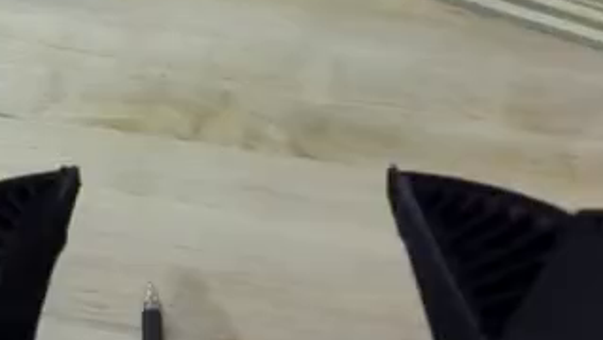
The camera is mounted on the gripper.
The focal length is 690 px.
Give me the depth of the black pen located at [150, 335]. In inches, please.
=> ~16.2 inches
Please tell me whether pixel [409, 335] or pixel [507, 21] is farther from the camera.
=> Pixel [507, 21]
How far off is pixel [403, 161] from whoever took this picture? In inches, please.
=> ~19.0 inches
